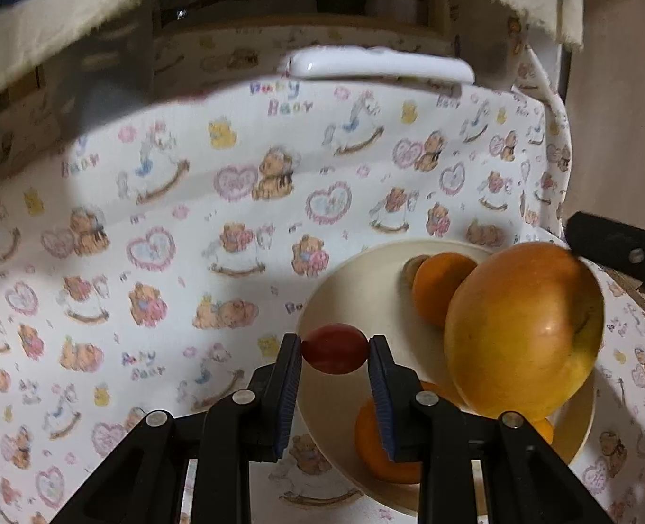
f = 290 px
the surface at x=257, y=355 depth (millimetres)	177
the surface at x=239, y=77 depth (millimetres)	196
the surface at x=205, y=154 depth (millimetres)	153
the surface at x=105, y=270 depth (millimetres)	165
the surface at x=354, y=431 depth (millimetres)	125
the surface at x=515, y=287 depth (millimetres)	92
